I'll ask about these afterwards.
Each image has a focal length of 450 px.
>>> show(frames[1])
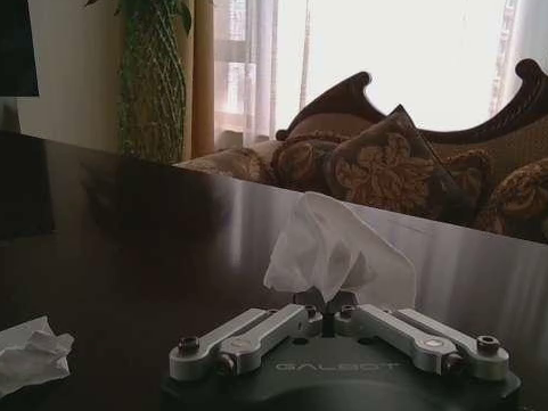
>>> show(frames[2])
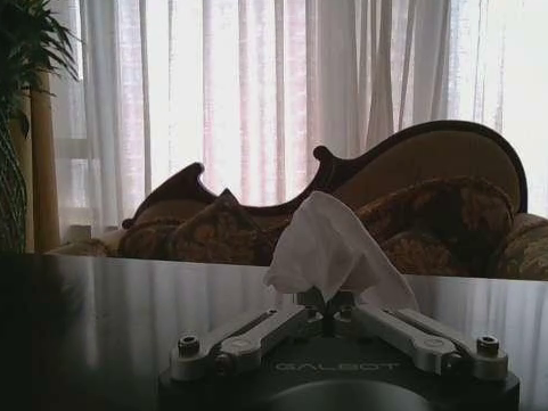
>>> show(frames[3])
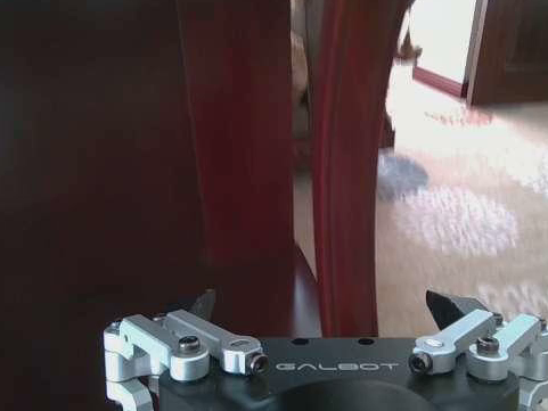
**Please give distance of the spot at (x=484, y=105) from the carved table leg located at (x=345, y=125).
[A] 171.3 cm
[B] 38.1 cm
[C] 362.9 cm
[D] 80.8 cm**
[A] 171.3 cm

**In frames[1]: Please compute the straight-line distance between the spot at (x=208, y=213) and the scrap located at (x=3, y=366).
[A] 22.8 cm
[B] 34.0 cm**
[A] 22.8 cm

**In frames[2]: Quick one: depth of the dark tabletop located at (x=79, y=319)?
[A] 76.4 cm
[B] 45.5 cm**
[B] 45.5 cm

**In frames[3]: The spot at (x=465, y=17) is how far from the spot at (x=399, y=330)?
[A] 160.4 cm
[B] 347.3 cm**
[A] 160.4 cm

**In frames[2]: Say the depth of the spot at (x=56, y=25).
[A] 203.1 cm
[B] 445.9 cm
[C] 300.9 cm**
[A] 203.1 cm

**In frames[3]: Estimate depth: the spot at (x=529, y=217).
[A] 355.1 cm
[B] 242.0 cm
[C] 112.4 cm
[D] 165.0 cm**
[C] 112.4 cm

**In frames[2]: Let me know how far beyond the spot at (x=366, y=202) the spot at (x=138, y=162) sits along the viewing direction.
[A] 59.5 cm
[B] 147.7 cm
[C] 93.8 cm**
[C] 93.8 cm

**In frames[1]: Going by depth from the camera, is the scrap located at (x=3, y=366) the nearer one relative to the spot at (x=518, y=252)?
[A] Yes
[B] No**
[A] Yes

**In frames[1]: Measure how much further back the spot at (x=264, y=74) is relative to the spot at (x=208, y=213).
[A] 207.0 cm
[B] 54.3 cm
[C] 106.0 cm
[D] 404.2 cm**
[A] 207.0 cm

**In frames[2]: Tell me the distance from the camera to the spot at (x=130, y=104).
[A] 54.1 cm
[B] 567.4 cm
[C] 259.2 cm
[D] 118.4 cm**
[C] 259.2 cm

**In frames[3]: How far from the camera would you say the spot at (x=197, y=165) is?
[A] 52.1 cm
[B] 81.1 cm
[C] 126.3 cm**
[B] 81.1 cm

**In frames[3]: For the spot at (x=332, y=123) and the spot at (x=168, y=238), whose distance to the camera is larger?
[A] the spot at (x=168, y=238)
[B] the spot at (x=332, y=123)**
[A] the spot at (x=168, y=238)

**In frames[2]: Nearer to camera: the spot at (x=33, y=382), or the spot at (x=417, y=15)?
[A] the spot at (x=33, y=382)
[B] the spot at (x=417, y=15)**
[A] the spot at (x=33, y=382)

